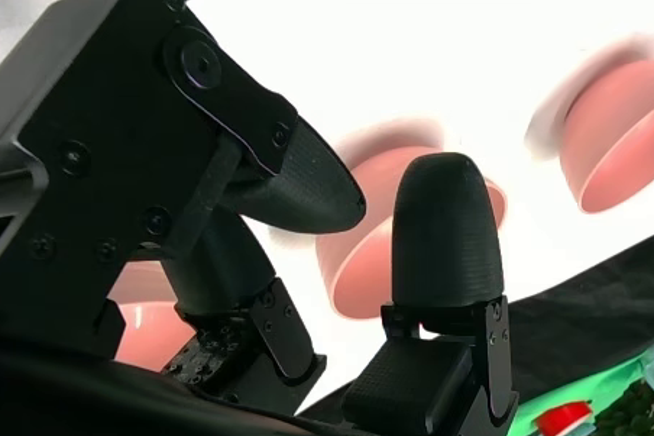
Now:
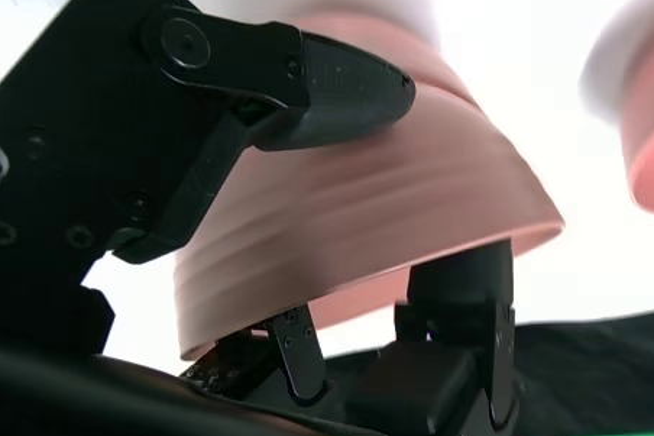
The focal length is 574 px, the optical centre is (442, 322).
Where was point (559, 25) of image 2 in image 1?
[513, 111]
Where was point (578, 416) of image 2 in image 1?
[540, 374]
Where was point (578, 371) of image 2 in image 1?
[529, 338]
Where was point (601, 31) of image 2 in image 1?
[537, 107]
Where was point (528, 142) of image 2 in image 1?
[495, 184]
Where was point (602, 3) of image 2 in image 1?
[538, 92]
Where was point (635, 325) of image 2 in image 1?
[564, 287]
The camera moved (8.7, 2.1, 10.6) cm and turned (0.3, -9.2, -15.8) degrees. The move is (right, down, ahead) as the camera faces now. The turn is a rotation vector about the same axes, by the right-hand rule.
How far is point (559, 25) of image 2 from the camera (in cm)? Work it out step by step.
In image 1: (513, 111)
Lens distortion: small
With the camera's turn undone = (513, 111) rotated by (-0.3, 9.2, 15.8) degrees = (666, 147)
Disparity in y = 147 - 25 = 122 px
Pixels from centre = 147 - 322 = -175 px
Depth = (focal length * move down - pixels from centre * move ahead) / disparity = (574 * 2.1 - (-175) * 10.6) / 122 = (1205.4 - (-1855)) / 122 = 3060.4 / 122 = 25.1 cm
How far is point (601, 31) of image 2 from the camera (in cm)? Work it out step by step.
In image 1: (537, 107)
Lens distortion: small
With the camera's turn undone = (537, 107) rotated by (-0.3, 9.2, 15.8) degrees = (692, 149)
Disparity in y = 149 - 31 = 118 px
Pixels from centre = 149 - 322 = -173 px
Depth = (focal length * move down - pixels from centre * move ahead) / disparity = (574 * 2.1 - (-173) * 10.6) / 118 = (1205.4 - (-1833.8)) / 118 = 3039.2 / 118 = 25.8 cm
